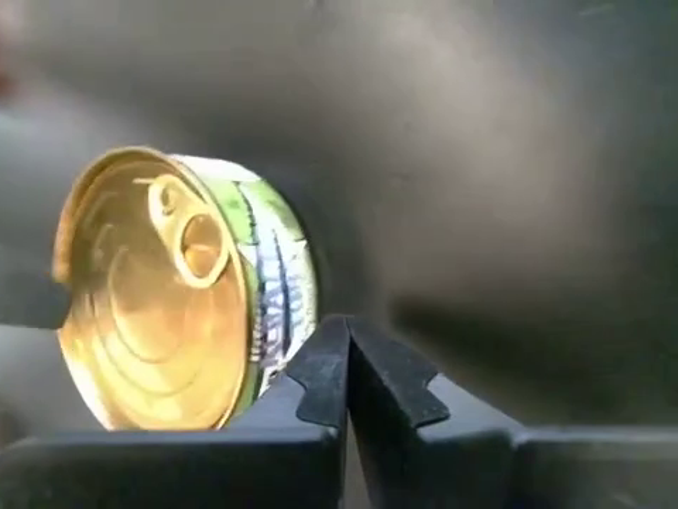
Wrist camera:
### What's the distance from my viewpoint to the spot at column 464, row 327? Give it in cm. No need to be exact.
About 12 cm

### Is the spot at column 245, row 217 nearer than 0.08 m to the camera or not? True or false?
False

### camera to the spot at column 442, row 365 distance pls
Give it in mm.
About 119 mm

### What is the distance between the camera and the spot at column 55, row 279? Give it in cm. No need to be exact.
About 14 cm

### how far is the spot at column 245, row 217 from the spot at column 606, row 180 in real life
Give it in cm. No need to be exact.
About 8 cm

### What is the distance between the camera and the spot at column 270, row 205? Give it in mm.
About 123 mm

